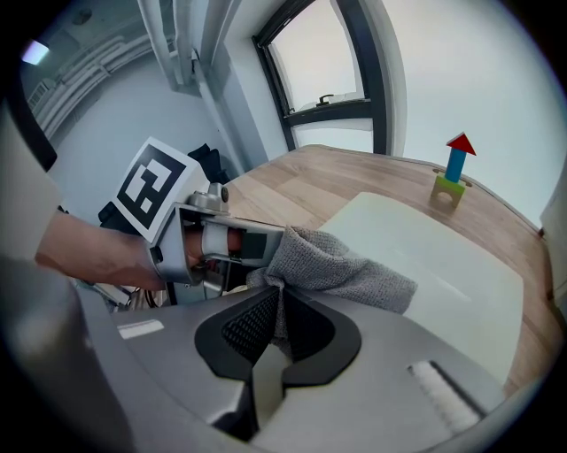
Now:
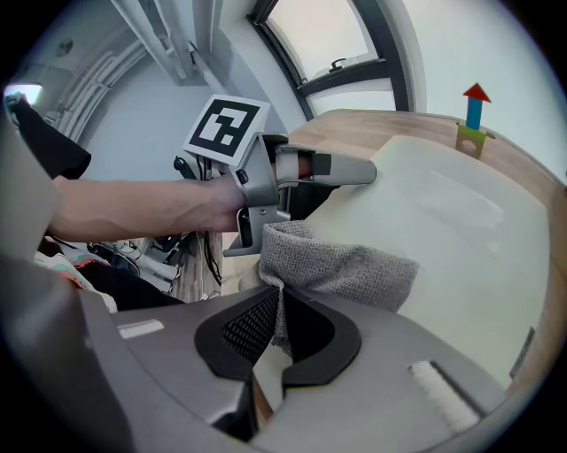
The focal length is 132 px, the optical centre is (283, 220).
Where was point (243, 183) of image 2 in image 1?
[157, 262]
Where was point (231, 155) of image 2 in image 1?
[147, 227]
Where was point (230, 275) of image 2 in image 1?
hidden
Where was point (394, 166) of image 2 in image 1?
[351, 237]
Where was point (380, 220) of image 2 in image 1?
hidden
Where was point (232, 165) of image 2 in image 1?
[147, 240]
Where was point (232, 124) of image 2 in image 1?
[154, 185]
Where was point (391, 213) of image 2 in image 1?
hidden
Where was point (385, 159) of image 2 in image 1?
[344, 224]
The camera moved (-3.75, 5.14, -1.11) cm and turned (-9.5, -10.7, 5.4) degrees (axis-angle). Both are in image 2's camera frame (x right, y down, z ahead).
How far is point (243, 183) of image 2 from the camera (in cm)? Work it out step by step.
Match in image 1: (157, 262)
Lens distortion: too large to triangulate
Depth ≈ 10.0 cm
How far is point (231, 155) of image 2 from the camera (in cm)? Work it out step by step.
Match in image 1: (147, 227)
Lens distortion: too large to triangulate
Depth ≈ 9.5 cm
